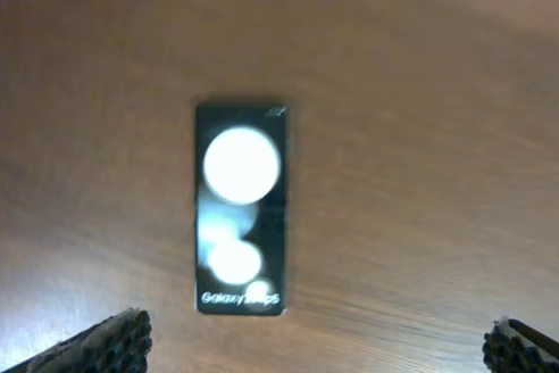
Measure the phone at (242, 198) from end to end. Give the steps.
True span ≈ 17.1 cm
Opposite edges: (242, 100), (242, 314)
Span in pixels = 314 - 100 = 214 px
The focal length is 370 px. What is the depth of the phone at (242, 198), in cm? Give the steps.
Distance from the camera = focal length × true span / span in pixels = 370 × 17.1 / 214 = 29.6 cm
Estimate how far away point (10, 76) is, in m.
0.28
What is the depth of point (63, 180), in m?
0.29
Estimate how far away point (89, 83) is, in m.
0.28
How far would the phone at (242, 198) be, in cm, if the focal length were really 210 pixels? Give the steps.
Distance from the camera = focal length × true span / span in pixels = 210 × 17.1 / 214 = 16.8 cm
